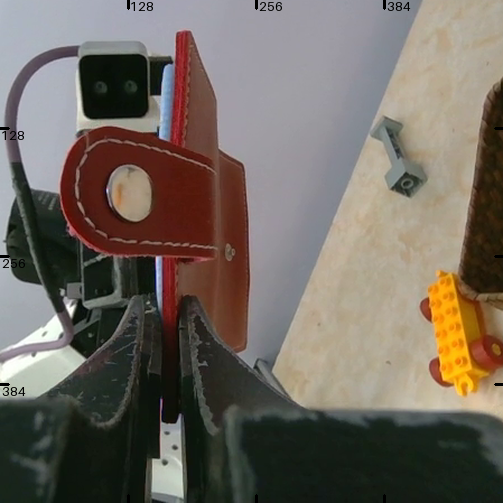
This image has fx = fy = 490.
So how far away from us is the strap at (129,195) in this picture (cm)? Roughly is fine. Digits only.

11

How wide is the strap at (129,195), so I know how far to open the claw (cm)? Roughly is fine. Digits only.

3

